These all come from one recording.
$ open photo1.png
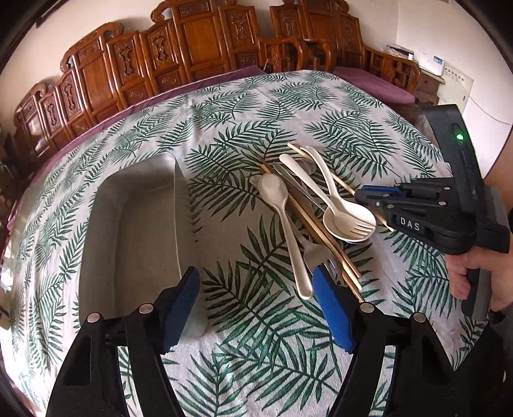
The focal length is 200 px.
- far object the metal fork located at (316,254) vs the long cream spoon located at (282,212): the long cream spoon
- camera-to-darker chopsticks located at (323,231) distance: 18.8 cm
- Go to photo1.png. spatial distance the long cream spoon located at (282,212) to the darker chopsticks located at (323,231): 4.7 cm
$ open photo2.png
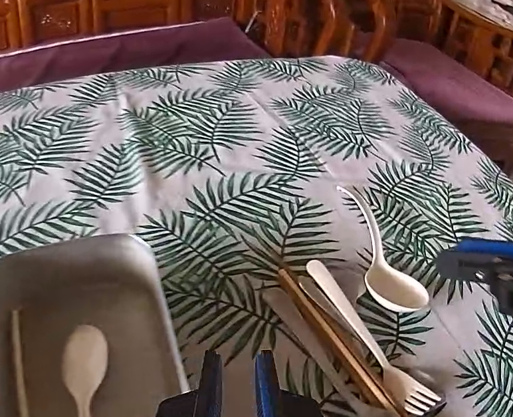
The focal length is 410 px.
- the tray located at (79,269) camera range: 27.2 cm
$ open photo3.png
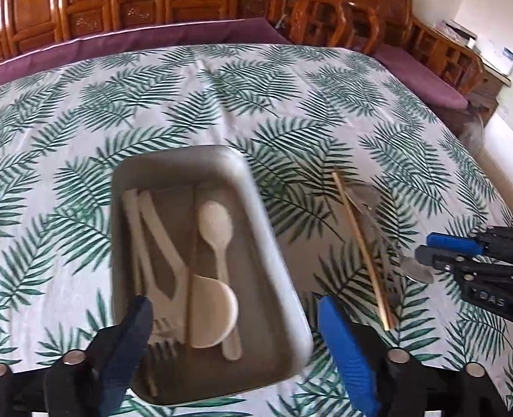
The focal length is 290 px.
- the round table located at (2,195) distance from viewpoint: 24.9 cm
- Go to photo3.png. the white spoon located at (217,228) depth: 25.8 cm
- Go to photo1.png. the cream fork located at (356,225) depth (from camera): 18.6 cm
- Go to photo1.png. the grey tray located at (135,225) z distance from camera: 22.3 cm
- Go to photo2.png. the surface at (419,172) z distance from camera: 48.3 cm
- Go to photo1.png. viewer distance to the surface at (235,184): 24.8 cm
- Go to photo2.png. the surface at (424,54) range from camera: 125.1 cm
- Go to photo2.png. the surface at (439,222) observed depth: 41.3 cm
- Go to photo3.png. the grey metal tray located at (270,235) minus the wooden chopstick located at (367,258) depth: -5.7 cm
